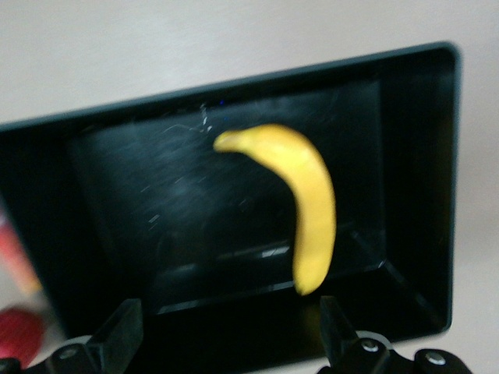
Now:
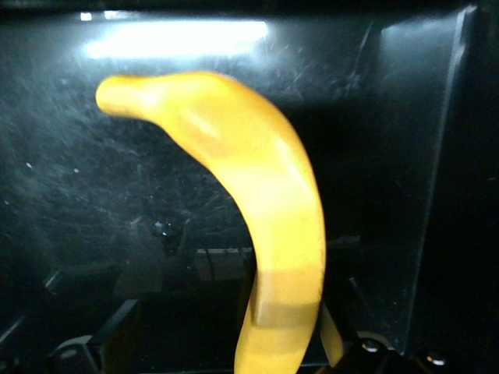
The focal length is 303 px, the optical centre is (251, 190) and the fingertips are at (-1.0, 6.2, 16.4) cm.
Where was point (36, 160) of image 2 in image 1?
[179, 178]
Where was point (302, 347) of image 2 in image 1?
[329, 250]
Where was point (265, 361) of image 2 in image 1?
[312, 259]
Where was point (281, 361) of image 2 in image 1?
[320, 259]
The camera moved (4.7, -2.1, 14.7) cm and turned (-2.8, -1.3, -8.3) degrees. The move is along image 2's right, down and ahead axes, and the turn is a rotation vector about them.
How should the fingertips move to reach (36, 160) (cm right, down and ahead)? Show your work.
Same point in image 1: (179, 178)
Lens distortion: small
Corrected for the turn = (179, 178) rotated by (2.8, 1.3, 8.3) degrees = (189, 153)
Parallax in x = 189 − 36 = 153 px
Pixels from centre = 189 − 251 = -62 px
Depth = (focal length × move right − pixels from centre × move ahead) ÷ parallax = (303 × 4.7 − (-62) × 14.7) ÷ 153 = (1424.1 − (-911.4)) ÷ 153 = 2335.5 ÷ 153 = 15.3 cm
Right of the camera = (x − centre x) × depth ÷ focal length = (36 − 251) × 15.3 ÷ 303 = -10.9 cm
Down from the camera = (y − centre y) × depth ÷ focal length = (160 − 190) × 15.3 ÷ 303 = -1.5 cm
Offset = (right, down, depth) − fingertips = (-10.9, -1.5, 15.3) − (-1.0, 6.2, 16.4) = (-9.9, -7.7, -1.1) cm
Between the fingers? no
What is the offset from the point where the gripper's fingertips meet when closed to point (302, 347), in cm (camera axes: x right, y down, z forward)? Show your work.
Same point in image 1: (329, 250)
Lens distortion: small
Corrected for the turn = (329, 250) rotated by (2.8, 1.3, 8.3) degrees = (327, 246)
Parallax in y = 246 − 347 = -101 px
Pixels from centre = 246 − 190 = 56 px
Depth = (focal length × move down − pixels from centre × move ahead) ÷ parallax = (303 × (-2.1) − 56 × 14.7) ÷ (-101) = (-636.3 − 823.2) ÷ (-101) = -1459.5 ÷ (-101) = 14.5 cm
Right of the camera = (x − centre x) × depth ÷ focal length = (302 − 251) × 14.5 ÷ 303 = 2.4 cm
Down from the camera = (y − centre y) × depth ÷ focal length = (347 − 190) × 14.5 ÷ 303 = 7.5 cm
Offset = (right, down, depth) − fingertips = (2.4, 7.5, 14.5) − (-1.0, 6.2, 16.4) = (3.4, 1.3, -1.9) cm
Between the fingers? maybe
